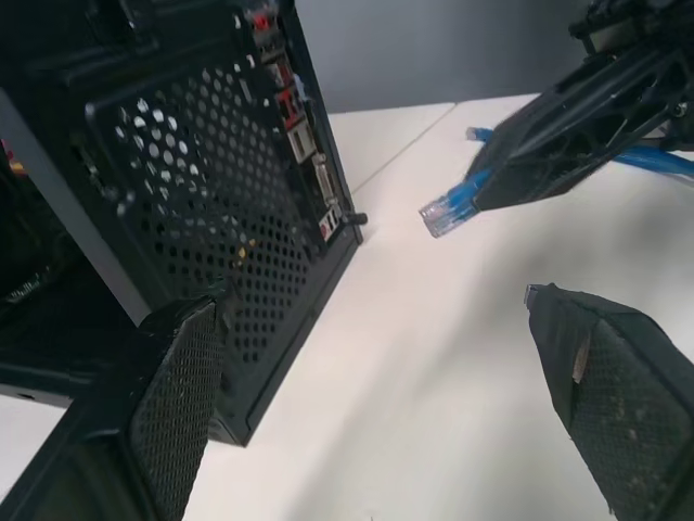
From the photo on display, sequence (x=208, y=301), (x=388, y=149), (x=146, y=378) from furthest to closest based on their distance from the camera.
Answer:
(x=388, y=149) → (x=208, y=301) → (x=146, y=378)

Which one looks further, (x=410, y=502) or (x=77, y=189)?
(x=410, y=502)

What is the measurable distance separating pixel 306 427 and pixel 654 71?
0.196 meters

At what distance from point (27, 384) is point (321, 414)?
213 millimetres

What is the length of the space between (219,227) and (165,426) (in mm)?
140

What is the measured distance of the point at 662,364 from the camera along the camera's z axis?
0.063 m

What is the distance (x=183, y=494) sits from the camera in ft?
0.235

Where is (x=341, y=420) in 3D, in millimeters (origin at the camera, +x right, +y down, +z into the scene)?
(-3, 76, 208)

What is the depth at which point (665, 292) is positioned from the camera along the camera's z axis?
21.1cm

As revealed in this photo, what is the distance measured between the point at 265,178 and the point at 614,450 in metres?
0.198

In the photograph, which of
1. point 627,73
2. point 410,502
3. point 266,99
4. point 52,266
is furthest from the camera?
point 52,266

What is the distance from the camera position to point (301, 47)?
266 mm

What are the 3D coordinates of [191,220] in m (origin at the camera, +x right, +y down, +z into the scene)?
(-0.066, -0.018, 0.182)

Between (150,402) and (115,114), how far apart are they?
0.128 metres

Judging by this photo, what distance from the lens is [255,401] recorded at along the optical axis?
0.216 m

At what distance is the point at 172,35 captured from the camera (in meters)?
0.175

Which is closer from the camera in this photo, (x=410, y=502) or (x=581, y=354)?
(x=581, y=354)

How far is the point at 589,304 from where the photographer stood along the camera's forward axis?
0.261 feet

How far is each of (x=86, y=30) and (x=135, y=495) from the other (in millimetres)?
150

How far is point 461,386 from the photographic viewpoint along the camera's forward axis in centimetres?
20.3

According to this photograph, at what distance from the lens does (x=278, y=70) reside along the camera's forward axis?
24.4 centimetres

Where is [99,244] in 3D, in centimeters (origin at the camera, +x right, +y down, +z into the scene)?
(-8.6, -0.6, 14.7)

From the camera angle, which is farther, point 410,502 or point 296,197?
point 296,197
